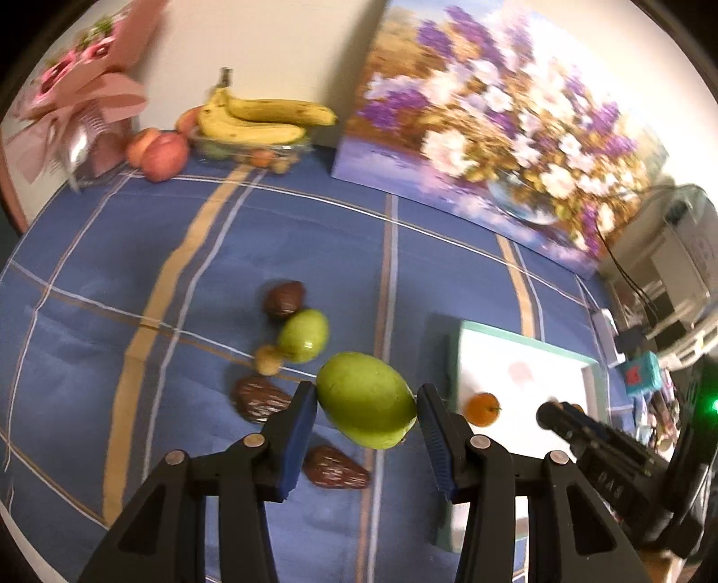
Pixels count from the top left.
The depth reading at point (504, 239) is 421 millimetres.
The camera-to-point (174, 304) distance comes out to 218 millimetres.
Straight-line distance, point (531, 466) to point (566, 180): 473 millimetres.
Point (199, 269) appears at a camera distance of 243 millimetres.
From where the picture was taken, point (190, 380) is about 195 millimetres away.
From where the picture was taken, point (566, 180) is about 324 millimetres away.
